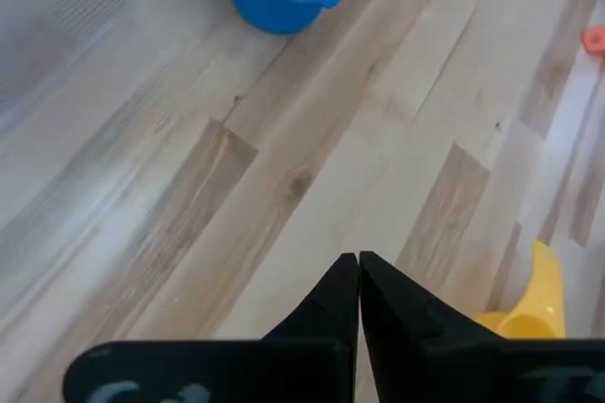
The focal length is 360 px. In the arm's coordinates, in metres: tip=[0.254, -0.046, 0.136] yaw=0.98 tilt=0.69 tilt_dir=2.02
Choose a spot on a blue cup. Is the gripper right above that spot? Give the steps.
Blue cup: pixel (284, 17)
Spot straight below the gripper: (256, 281)
Offset right in the image ~ 0.005 m
Offset up in the image ~ 0.181 m
Image right, in the arm's axes = (cos(yaw), sin(yaw)) = (cos(0.98), sin(0.98)) = (0.557, 0.830)
Image up, in the arm's axes = (-sin(yaw), cos(yaw)) = (-0.830, 0.557)
Move = offset right * image right + offset up * image up = 0.005 * (0.557, 0.830) + 0.181 * (-0.830, 0.557) = (-0.147, 0.105) m
Goal = tip + move = (0.254, -0.046) + (-0.147, 0.105) = (0.107, 0.059) m
Distance to move = sqrt((-0.147)**2 + 0.105**2) = 0.181 m
Lined up (within 0.02 m)? 0.181 >= 0.02, so no
